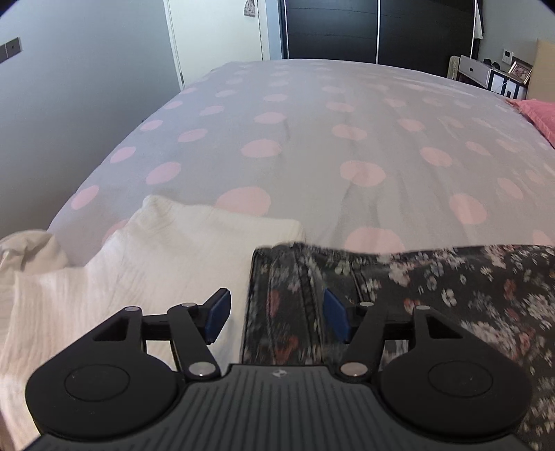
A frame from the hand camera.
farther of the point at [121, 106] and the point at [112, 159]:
point at [121, 106]
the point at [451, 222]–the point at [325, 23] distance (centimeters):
166.4
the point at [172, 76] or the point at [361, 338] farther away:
point at [172, 76]
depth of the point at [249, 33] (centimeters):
120.3
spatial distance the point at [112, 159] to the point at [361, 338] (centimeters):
51.5
